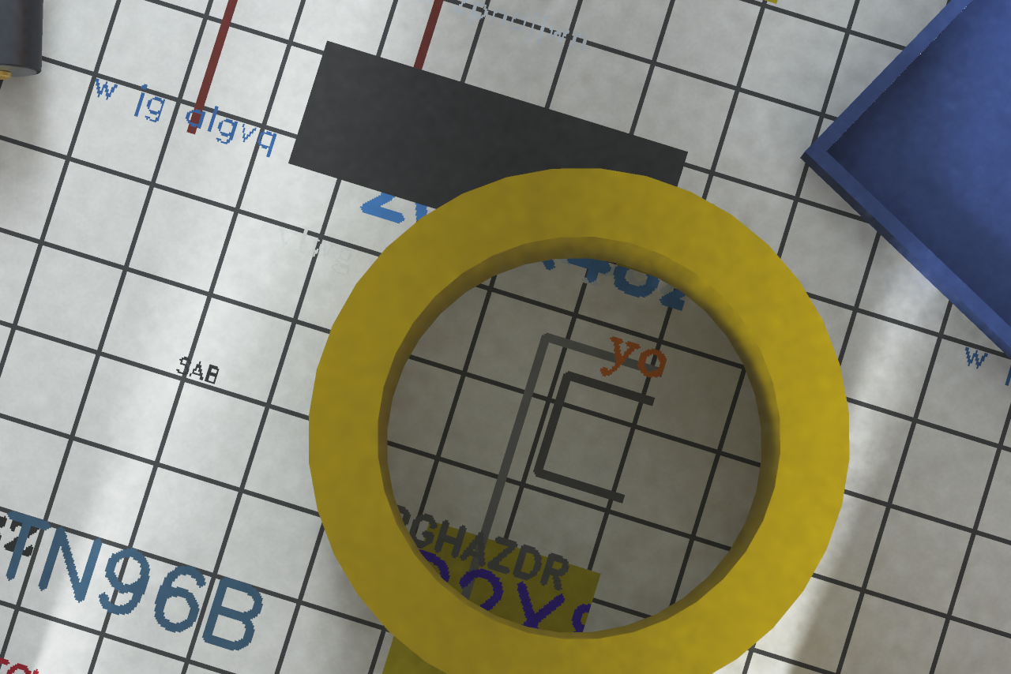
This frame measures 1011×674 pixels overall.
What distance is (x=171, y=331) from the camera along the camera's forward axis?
26.75 inches

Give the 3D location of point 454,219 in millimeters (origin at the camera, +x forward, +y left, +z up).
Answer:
(633, 10, 22)

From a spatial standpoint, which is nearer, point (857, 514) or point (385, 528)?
point (385, 528)

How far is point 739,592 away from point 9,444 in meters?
0.155

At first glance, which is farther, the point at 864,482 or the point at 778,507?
the point at 864,482

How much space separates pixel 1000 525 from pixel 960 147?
0.077 meters

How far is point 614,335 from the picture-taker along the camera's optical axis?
67.9 centimetres

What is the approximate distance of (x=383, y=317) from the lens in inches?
24.86

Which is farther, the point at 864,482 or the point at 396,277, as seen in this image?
the point at 864,482

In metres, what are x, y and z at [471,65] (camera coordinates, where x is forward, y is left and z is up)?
(0.683, 0.007, 0.055)

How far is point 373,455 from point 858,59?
136mm

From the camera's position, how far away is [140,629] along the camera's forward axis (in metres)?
0.676

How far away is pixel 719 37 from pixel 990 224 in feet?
0.220

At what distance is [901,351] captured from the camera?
679 mm

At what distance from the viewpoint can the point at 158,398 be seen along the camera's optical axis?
2.227 feet

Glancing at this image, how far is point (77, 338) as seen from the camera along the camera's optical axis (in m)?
0.679

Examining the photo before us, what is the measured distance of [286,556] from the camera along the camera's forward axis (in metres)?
0.677

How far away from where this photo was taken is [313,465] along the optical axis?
0.630m

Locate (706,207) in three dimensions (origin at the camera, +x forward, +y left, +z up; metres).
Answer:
(0.633, -0.038, 0.024)

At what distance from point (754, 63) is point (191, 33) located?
0.378 feet

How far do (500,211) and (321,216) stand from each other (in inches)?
2.38
